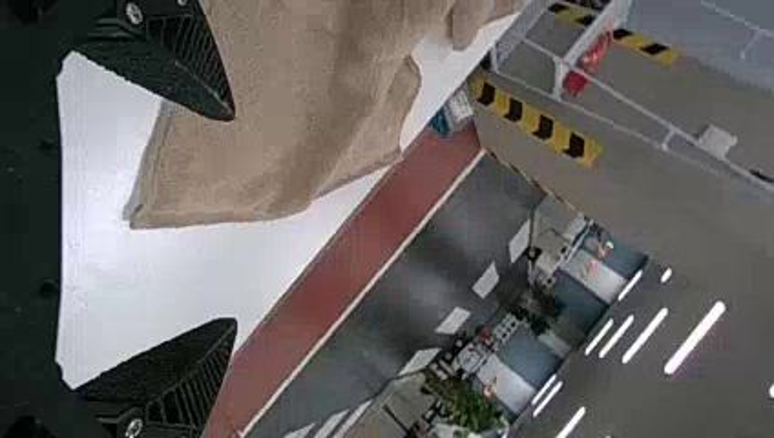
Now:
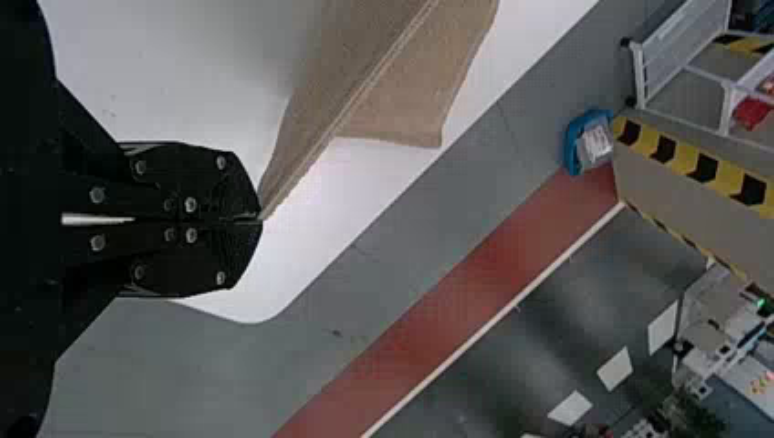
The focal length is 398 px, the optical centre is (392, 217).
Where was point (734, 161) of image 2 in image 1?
[564, 121]
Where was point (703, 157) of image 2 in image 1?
[543, 119]
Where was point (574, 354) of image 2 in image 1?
[453, 278]
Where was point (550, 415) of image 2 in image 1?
[438, 329]
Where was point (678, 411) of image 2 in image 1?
[533, 302]
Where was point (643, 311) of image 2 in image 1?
[505, 231]
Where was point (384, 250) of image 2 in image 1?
hidden
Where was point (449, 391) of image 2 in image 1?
[351, 334]
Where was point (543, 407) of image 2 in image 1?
[432, 325]
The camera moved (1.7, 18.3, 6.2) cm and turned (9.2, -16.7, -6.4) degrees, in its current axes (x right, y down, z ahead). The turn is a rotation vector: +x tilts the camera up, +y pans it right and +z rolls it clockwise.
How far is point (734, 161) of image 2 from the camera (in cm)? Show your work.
Match in image 1: (564, 121)
Lens distortion: small
Corrected for the turn = (564, 121) rotated by (-9.2, 16.7, 6.4) degrees = (728, 205)
Shift in y = 205 − 161 = 44 px
Pixels from centre = 205 − 217 = -12 px
Depth = (focal length × move down − pixels from centre × move ahead) / shift = (398 × 18.3 − (-12) × 6.2) / 44 = (7283.4 − (-74.4)) / 44 = 7357.8 / 44 = 167.2 cm
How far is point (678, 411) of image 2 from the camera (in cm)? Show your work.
Match in image 1: (533, 302)
Lens distortion: small
Corrected for the turn = (533, 302) rotated by (-9.2, 16.7, 6.4) degrees = (679, 420)
Shift in y = 420 − 411 = 9 px, too small to triangulate
Depth by eye ≈ 963.4 cm
